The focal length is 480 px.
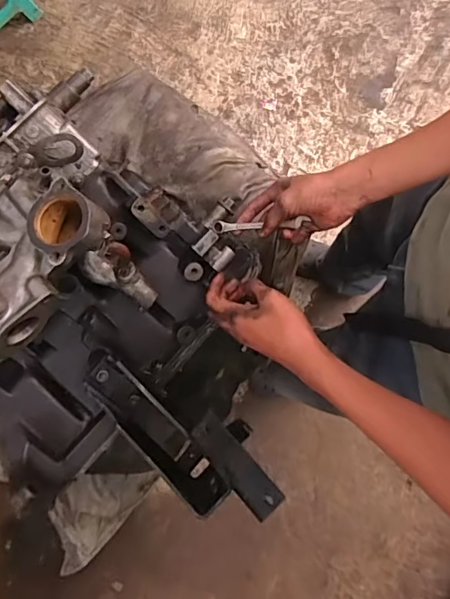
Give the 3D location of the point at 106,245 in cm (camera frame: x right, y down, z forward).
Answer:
(-11.7, -6.4, 47.0)

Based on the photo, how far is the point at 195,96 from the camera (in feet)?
4.277

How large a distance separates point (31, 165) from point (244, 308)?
0.267 m

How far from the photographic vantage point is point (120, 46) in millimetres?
1283

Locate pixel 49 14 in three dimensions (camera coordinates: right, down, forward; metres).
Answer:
(-0.536, -0.877, 1.268)

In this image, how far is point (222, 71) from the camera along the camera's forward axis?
128.9 cm

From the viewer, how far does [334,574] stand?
1324 millimetres

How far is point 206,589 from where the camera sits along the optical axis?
1299mm

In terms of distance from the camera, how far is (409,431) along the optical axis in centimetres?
42.6

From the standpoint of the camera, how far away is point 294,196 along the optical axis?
0.517 meters

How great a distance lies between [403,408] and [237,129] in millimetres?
1048

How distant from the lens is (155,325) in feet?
1.980

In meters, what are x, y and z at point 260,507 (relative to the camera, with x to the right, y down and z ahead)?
(0.034, 0.183, 0.539)

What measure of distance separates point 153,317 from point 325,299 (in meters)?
0.786

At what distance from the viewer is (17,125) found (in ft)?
1.566

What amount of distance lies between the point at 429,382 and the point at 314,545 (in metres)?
0.943
